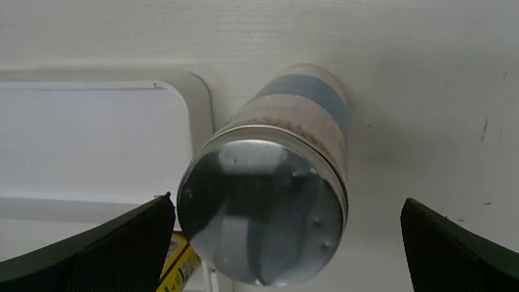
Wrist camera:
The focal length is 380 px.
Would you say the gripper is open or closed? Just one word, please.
Open
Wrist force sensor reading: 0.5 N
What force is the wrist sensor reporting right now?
The wrist sensor is reporting a force of 0.5 N.
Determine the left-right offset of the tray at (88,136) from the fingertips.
left: 0.156 m
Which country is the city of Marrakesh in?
Morocco
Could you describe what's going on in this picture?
A cylindrical container with a shiny, dark grey round end and a pale body with a blue-grey band sits in the middle of a light surface. To its left is a white tray-like object, with something yellow and black partly visible below it. Two dark gripper fingers reach in from the bottom corners.
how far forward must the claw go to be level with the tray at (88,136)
0.113 m
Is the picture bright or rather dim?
It's rather dim, with muted colours and soft shadows.
